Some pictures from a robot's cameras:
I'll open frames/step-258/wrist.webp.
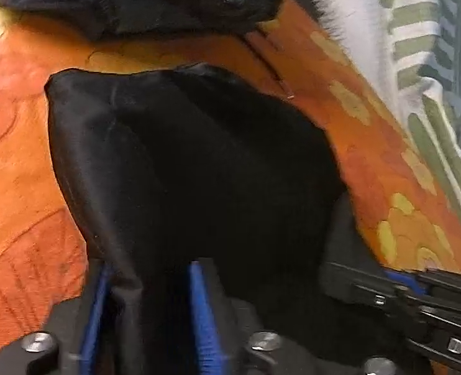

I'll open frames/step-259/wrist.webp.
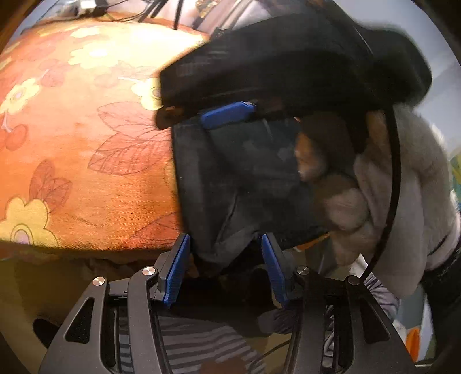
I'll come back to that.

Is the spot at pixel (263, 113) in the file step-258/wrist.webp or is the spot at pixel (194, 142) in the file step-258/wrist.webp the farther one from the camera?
the spot at pixel (263, 113) in the file step-258/wrist.webp
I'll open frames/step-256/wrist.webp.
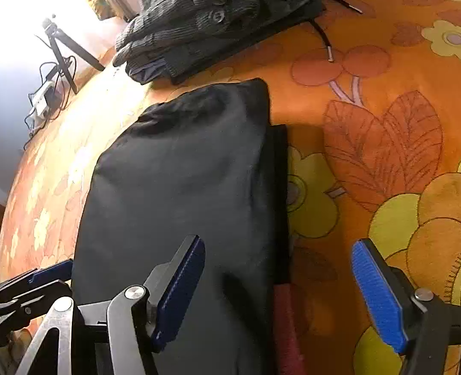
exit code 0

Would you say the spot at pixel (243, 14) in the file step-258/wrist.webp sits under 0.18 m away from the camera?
no
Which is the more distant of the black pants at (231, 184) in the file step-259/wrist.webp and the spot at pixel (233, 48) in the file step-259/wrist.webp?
the black pants at (231, 184) in the file step-259/wrist.webp
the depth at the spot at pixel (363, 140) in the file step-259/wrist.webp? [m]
0.064 m
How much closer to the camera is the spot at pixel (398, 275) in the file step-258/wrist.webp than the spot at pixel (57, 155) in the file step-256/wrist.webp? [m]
0.218 m
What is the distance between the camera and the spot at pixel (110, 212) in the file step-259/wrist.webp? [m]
0.105 m
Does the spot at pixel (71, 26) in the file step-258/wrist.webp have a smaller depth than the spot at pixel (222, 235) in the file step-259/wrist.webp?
no
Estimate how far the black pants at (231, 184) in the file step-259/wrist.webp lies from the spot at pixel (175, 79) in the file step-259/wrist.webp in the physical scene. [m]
0.114 m
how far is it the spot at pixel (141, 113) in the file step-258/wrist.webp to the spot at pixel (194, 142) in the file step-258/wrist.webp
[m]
0.027 m
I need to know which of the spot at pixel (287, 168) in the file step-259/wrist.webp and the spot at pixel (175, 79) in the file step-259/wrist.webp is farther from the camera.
the spot at pixel (287, 168) in the file step-259/wrist.webp
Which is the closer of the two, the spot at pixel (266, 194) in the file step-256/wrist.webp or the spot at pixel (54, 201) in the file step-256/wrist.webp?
the spot at pixel (266, 194) in the file step-256/wrist.webp
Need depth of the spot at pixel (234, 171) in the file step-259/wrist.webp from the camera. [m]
0.179 m
